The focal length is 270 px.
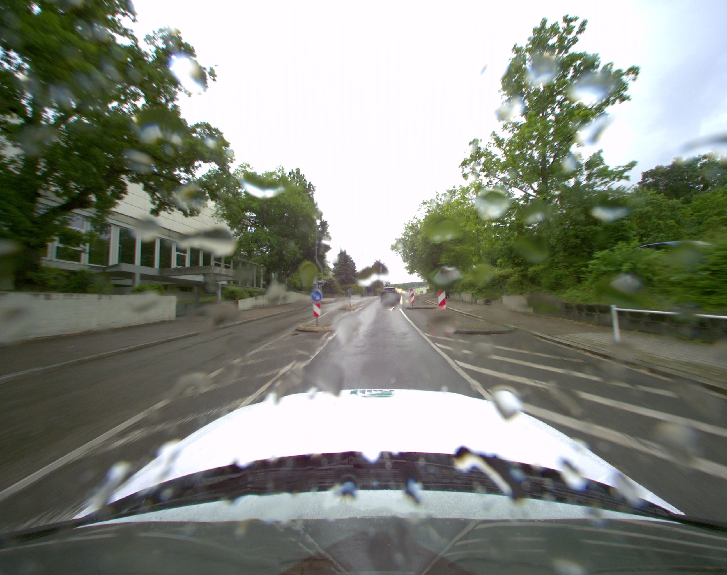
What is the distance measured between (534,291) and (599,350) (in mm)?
7656

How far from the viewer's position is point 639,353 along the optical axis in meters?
5.17

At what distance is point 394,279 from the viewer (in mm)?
19537

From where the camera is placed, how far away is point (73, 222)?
1006cm

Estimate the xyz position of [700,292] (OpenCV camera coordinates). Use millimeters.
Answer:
(7612, 146, 6231)

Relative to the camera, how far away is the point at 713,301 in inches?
231

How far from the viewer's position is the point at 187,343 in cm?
812

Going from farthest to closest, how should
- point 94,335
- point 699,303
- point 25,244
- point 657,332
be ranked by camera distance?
point 94,335, point 25,244, point 657,332, point 699,303

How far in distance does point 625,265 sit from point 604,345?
318 cm

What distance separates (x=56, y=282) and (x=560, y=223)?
19206 mm

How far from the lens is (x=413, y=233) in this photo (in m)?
42.9

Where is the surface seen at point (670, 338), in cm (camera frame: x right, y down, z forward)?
(680, 118, 613)

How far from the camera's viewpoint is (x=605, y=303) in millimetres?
8377

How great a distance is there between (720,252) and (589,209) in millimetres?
5732

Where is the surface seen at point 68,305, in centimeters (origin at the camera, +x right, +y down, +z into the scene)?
(-1015, 65, 919)

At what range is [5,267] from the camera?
562 inches

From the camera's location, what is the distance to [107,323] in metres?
10.5

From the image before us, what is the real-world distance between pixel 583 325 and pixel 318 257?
2780 centimetres

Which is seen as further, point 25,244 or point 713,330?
point 25,244

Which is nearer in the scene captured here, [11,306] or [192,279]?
[11,306]

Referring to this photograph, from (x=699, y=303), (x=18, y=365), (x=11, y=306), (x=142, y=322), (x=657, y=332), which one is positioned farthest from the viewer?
(x=142, y=322)

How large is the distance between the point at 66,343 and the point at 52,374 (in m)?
3.99

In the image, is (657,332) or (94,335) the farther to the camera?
(94,335)
